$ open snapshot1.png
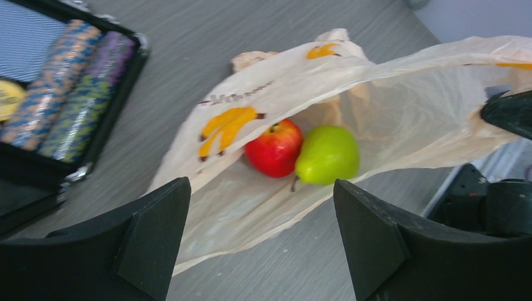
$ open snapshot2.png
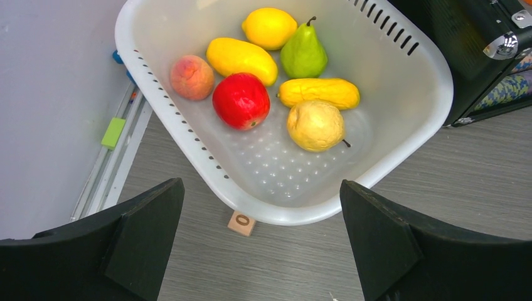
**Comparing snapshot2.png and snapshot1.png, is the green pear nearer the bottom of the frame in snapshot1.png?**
yes

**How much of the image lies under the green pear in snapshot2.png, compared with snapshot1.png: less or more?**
more

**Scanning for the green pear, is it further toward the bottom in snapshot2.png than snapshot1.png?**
no

